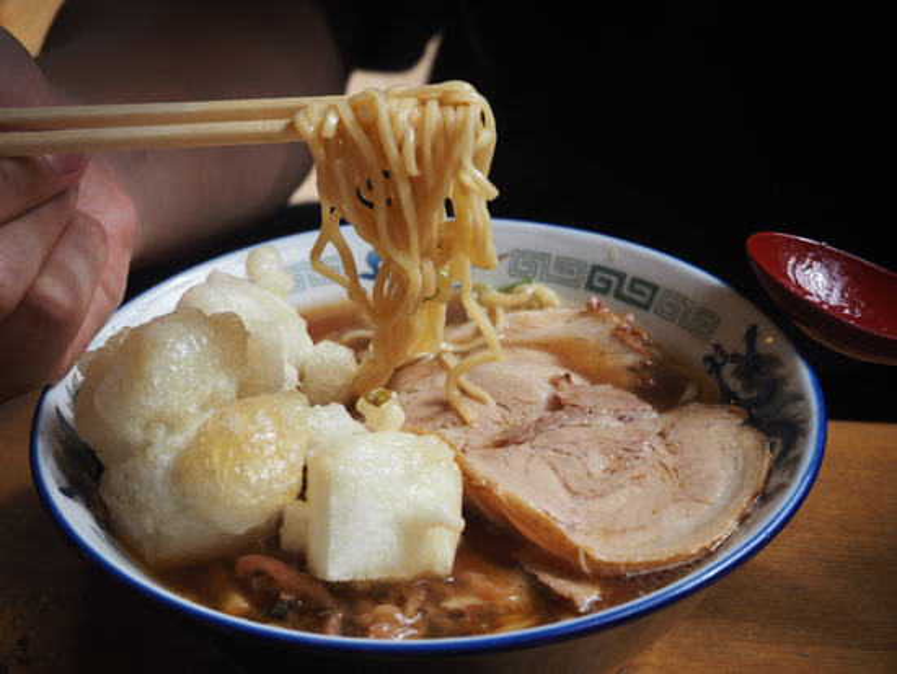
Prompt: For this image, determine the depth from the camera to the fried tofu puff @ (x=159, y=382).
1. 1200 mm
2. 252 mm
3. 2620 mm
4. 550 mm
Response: 2

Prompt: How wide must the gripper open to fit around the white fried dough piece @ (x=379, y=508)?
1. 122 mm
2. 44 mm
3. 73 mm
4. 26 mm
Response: 2

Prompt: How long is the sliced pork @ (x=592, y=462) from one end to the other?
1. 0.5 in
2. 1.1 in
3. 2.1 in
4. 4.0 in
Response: 4

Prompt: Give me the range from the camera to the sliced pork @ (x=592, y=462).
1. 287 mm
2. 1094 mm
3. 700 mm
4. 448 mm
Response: 1

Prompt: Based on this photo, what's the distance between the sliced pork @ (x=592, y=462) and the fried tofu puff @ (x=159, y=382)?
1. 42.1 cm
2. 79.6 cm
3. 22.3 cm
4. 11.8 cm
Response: 4

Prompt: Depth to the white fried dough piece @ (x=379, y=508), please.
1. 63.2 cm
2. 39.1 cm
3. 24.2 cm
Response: 3

